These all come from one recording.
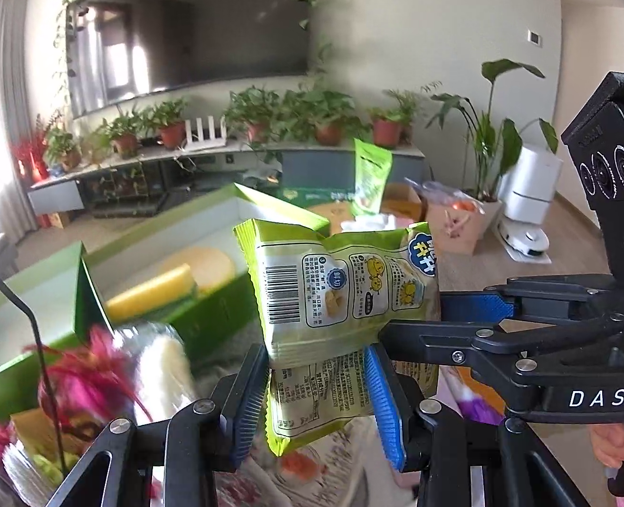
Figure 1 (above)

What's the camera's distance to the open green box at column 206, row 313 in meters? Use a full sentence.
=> The range from the camera to the open green box at column 206, row 313 is 0.260 meters.
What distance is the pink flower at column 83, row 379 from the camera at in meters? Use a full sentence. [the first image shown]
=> Judging by eye, the pink flower at column 83, row 379 is 0.142 meters from the camera.
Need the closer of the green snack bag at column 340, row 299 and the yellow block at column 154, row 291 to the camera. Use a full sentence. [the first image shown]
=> Comparing the green snack bag at column 340, row 299 and the yellow block at column 154, row 291, the smaller distance from the camera belongs to the green snack bag.
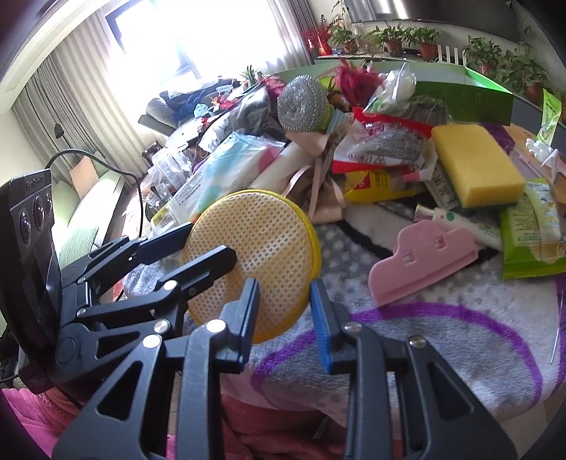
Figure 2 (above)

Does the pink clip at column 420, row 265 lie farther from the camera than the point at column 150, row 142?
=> no
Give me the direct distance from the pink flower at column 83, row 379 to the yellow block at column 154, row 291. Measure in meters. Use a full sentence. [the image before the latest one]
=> Between the pink flower at column 83, row 379 and the yellow block at column 154, row 291, the distance is 0.127 meters.
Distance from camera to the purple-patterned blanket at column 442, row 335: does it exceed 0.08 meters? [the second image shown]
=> yes
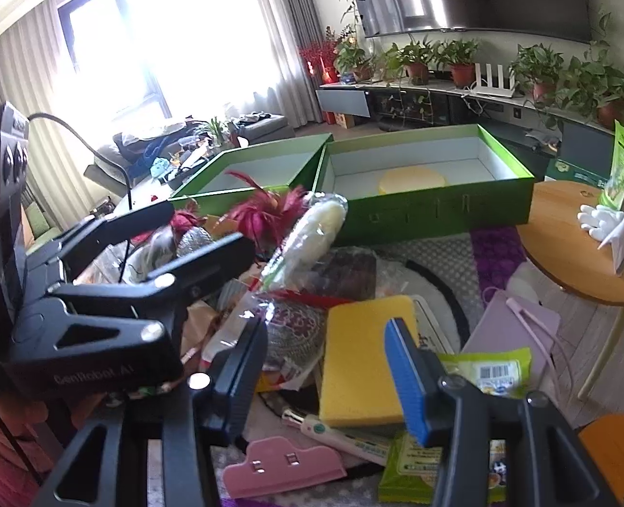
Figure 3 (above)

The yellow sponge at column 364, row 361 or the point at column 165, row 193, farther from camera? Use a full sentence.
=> Between the point at column 165, row 193 and the yellow sponge at column 364, row 361, the one that lies farther from the camera is the point at column 165, row 193.
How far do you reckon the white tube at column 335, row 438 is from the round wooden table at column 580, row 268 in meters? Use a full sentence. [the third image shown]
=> The direct distance between the white tube at column 335, row 438 and the round wooden table at column 580, row 268 works out to 0.472 meters.
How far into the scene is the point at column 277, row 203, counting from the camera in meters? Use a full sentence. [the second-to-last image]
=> The camera's distance to the point at column 277, row 203 comes out to 0.144 meters.
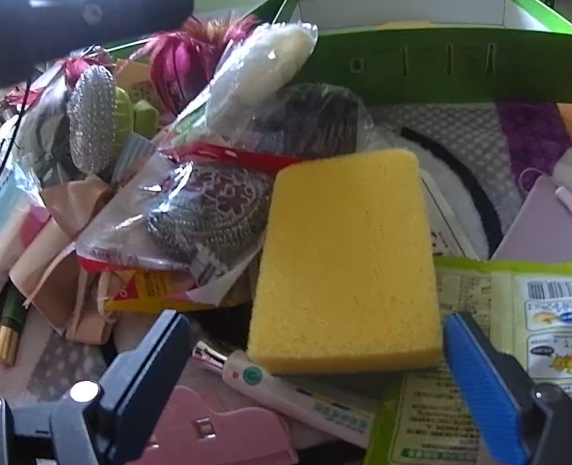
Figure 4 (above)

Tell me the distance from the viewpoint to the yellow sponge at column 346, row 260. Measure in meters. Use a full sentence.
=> In this image, the depth of the yellow sponge at column 346, row 260 is roughly 0.136 meters.
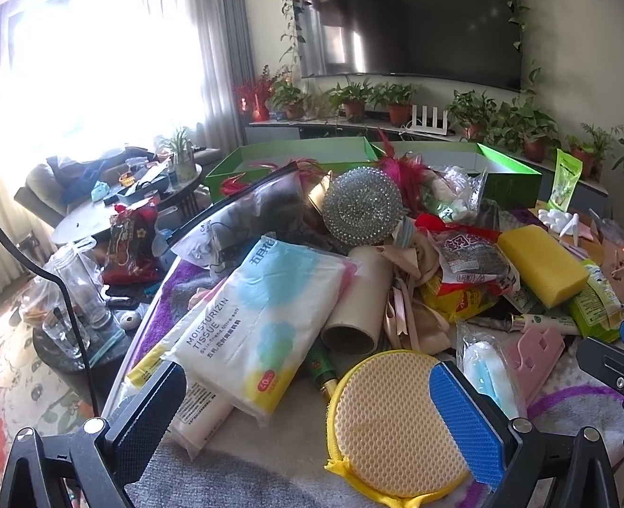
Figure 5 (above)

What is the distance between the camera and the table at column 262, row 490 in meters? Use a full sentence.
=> The distance between the lens and the table at column 262, row 490 is 0.135 meters.
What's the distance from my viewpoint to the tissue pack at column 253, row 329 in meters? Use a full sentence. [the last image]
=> The camera's distance to the tissue pack at column 253, row 329 comes out to 0.199 meters.
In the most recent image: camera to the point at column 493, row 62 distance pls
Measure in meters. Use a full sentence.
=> The z-distance from the camera to the point at column 493, row 62 is 1.123 meters.
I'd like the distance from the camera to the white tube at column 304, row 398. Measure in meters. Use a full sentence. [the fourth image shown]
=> The white tube at column 304, row 398 appears at a camera distance of 0.143 meters.
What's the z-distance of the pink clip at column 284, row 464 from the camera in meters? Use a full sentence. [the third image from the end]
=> The range from the camera to the pink clip at column 284, row 464 is 0.178 meters.
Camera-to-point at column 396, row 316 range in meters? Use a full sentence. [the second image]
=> The estimated depth of the point at column 396, row 316 from the camera is 0.128 meters.
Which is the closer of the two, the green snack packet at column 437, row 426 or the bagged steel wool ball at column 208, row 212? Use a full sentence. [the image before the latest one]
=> Checking the green snack packet at column 437, row 426 against the bagged steel wool ball at column 208, row 212, the one with less depth is the green snack packet.
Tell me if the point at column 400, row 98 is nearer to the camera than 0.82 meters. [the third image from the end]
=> no
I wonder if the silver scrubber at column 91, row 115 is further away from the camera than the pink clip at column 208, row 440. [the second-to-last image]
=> yes
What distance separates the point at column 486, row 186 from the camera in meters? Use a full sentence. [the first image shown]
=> The image puts the point at column 486, row 186 at a depth of 1.403 meters.
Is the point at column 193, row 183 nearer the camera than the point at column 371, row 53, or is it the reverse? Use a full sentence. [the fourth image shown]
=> Looking at the point at column 193, row 183 and the point at column 371, row 53, the camera sits closer to the point at column 193, row 183.
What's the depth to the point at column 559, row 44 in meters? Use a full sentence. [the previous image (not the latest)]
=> The point at column 559, row 44 sits 0.206 meters from the camera.
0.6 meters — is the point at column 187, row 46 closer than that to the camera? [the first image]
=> no
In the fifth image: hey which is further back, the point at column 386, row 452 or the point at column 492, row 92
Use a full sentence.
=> Comparing the point at column 386, row 452 with the point at column 492, row 92, the object at greater depth is the point at column 492, row 92.
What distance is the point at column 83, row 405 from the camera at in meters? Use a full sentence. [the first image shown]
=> The point at column 83, row 405 appears at a camera distance of 0.130 meters.
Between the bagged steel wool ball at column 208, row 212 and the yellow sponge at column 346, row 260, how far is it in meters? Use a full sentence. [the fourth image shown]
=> The actual distance between the yellow sponge at column 346, row 260 and the bagged steel wool ball at column 208, row 212 is close to 0.073 meters.
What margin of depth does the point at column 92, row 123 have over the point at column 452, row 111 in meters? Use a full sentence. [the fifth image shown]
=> From the camera, the point at column 92, row 123 is more distant than the point at column 452, row 111 by 0.408 meters.
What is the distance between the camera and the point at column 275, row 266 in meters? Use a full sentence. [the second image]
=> The depth of the point at column 275, row 266 is 0.129 meters.
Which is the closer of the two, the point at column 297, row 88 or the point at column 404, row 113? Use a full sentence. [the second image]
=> Weighing the point at column 297, row 88 against the point at column 404, row 113 for camera distance, the nearer is the point at column 404, row 113.
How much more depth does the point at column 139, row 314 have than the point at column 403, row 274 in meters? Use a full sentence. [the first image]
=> The point at column 139, row 314 sits deeper in the scene than the point at column 403, row 274, by 0.125 meters.
